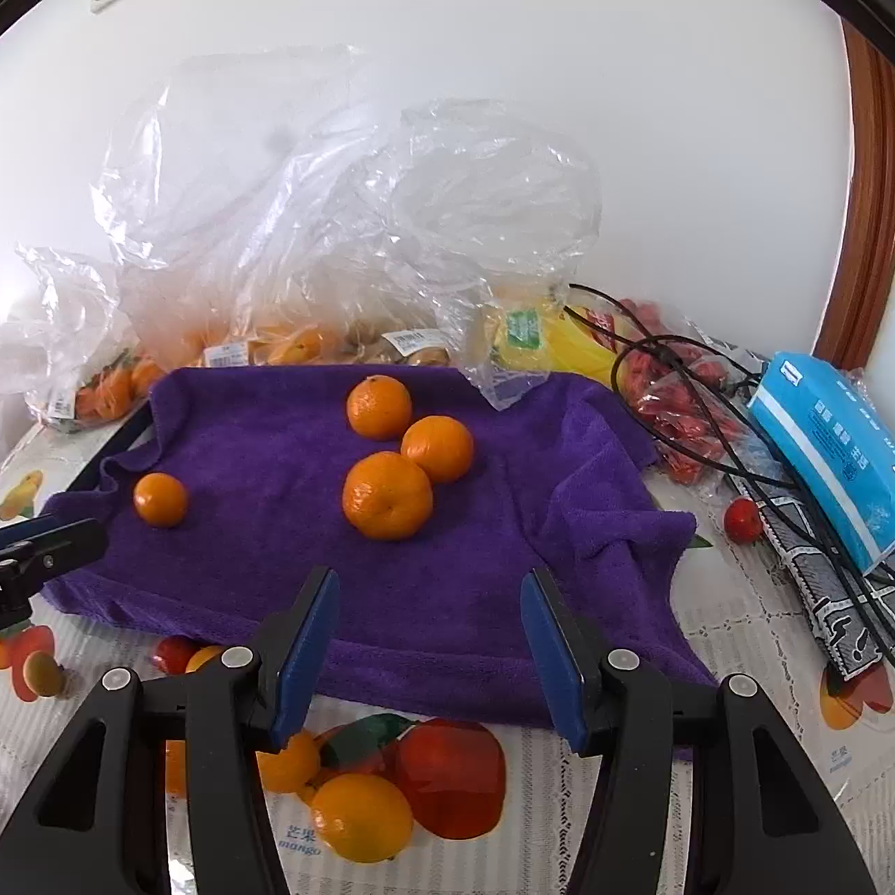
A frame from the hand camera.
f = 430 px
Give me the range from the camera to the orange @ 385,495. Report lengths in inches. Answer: 7.7 inches
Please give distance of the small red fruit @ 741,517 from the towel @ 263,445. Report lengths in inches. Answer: 12.3 inches
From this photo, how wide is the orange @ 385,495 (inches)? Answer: 1.7 inches
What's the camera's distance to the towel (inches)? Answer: 11.0 inches
